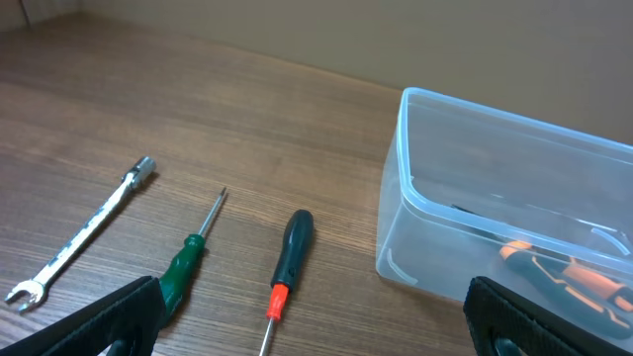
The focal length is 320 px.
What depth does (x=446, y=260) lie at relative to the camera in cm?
22.3

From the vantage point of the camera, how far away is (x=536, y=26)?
482 millimetres

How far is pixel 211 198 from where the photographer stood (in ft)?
0.977

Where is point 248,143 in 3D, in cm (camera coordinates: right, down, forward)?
(-7.9, -4.0, 37.1)

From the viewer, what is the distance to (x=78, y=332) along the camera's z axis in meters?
0.063

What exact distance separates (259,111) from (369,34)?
0.246 metres

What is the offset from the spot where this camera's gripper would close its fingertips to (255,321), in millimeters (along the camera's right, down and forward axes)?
(-41, 64, 124)

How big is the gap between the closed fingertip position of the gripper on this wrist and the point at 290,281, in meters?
0.144

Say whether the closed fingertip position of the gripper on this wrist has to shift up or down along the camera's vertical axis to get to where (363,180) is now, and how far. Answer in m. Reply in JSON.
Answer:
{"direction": "up", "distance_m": 0.032}

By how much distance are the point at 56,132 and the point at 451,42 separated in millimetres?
550

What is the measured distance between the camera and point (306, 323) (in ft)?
0.737

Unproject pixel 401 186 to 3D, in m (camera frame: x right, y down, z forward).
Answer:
(0.053, 0.005, 0.203)

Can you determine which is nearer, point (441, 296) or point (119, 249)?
point (119, 249)

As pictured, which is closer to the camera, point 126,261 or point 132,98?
point 126,261

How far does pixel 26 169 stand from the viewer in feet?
0.926

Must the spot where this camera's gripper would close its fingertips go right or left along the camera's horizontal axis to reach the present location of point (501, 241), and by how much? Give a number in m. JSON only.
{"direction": "right", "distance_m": 0.116}

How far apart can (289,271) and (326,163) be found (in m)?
0.162

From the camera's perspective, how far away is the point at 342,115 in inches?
18.30

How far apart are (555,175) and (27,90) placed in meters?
0.606

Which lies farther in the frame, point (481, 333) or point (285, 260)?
point (285, 260)

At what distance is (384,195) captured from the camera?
30.6cm

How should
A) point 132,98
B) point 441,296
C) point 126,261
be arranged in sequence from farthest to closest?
point 132,98
point 441,296
point 126,261

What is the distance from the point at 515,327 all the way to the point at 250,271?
0.668ft

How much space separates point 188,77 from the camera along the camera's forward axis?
465mm

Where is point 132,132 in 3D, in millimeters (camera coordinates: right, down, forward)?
(-203, -51, 349)

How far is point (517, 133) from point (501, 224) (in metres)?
0.176

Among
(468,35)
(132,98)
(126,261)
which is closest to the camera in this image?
(126,261)
